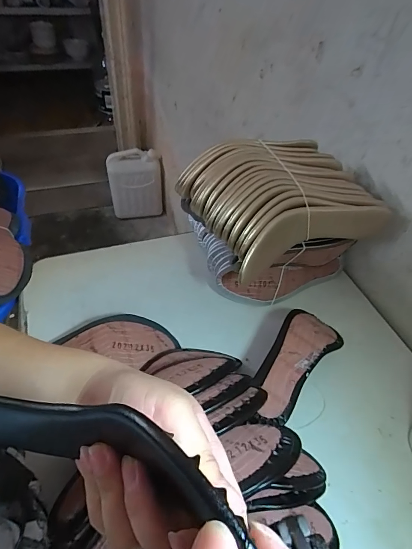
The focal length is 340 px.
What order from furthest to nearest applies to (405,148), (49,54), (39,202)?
(49,54) → (39,202) → (405,148)

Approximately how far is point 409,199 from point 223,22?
0.723 meters

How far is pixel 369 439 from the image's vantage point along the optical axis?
0.400 meters

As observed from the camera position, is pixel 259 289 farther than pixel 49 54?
No

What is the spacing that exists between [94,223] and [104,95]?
706 mm

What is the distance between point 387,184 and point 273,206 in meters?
0.187

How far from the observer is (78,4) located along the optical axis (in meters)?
2.054

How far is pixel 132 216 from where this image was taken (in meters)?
1.853

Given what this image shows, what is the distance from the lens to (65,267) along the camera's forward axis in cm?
57.4

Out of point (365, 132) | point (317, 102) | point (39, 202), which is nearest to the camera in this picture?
point (365, 132)

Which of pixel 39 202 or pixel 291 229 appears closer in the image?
pixel 291 229

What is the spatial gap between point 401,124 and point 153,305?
433 mm

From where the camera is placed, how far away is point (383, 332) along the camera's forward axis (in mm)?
494

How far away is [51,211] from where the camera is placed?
5.950 ft

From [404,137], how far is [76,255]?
517 millimetres

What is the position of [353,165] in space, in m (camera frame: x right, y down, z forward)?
(0.217, -0.160, 0.496)

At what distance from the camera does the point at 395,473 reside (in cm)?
37.5

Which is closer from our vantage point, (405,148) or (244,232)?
(244,232)

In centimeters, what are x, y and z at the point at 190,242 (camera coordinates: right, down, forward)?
(-2.7, -5.8, 60.7)

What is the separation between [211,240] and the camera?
0.554 m

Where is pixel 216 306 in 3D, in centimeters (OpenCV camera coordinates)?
(1.7, 5.1, 53.5)

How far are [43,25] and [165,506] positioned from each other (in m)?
2.687

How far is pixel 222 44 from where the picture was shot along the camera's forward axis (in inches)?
34.88
